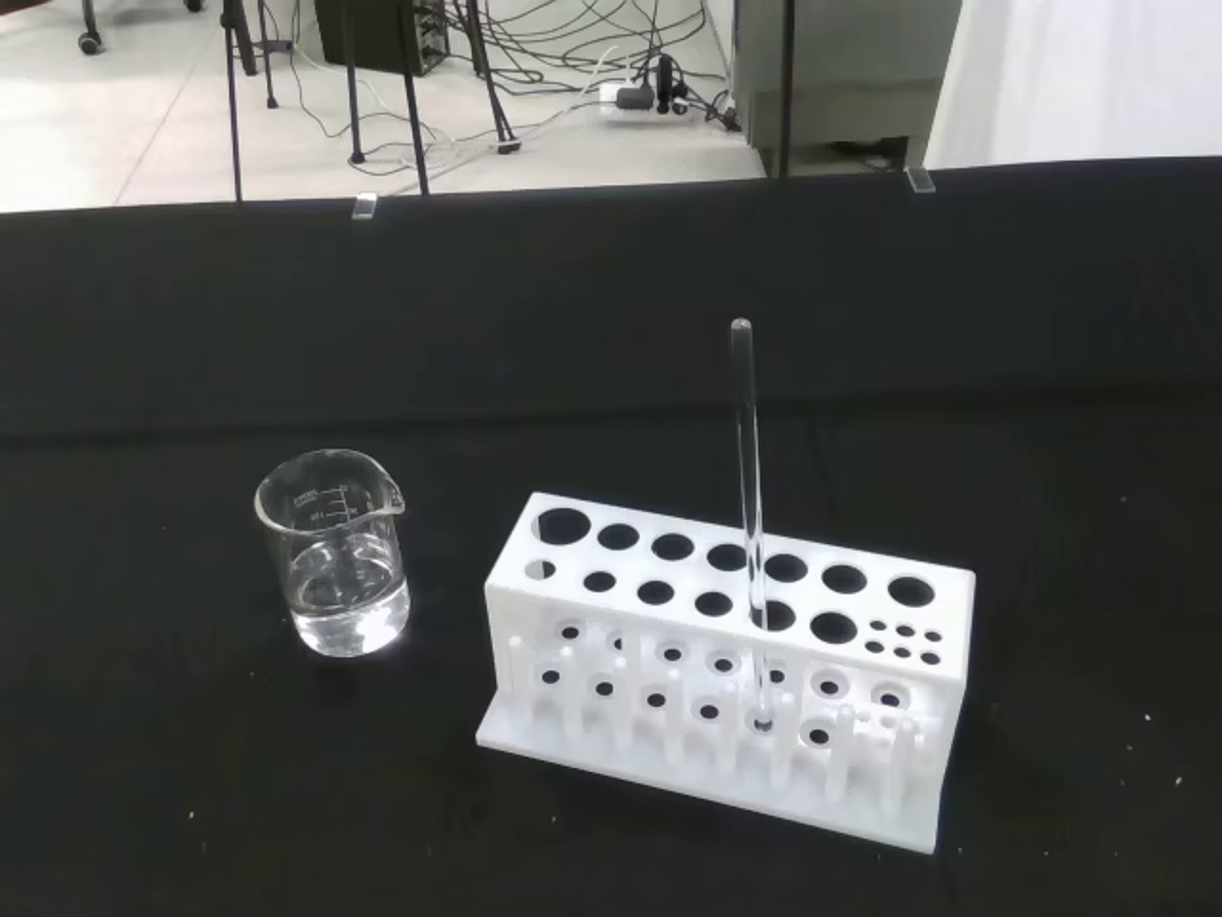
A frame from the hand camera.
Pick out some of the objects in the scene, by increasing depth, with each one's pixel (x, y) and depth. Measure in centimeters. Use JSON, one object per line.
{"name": "white test tube rack", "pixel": [627, 644], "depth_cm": 56.8}
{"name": "glass beaker", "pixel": [327, 516], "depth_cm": 65.5}
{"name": "white power strip", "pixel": [608, 94], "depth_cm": 297.7}

